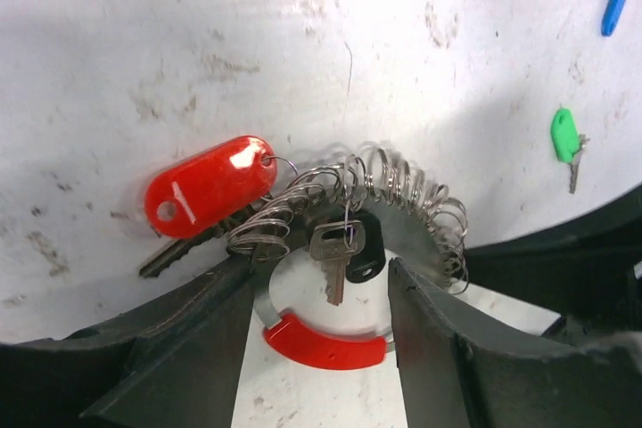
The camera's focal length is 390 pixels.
If the image is given a quarter turn clockwise, would the green plastic-capped key at (565, 137) end up below or above the red key at (203, 189)?
below
To widen the gap between the red key at (203, 189) and the green plastic-capped key at (565, 137) by nudging only the green plastic-capped key at (565, 137), which side of the green plastic-capped key at (565, 137) do you touch, left or right, in the camera's view?
left
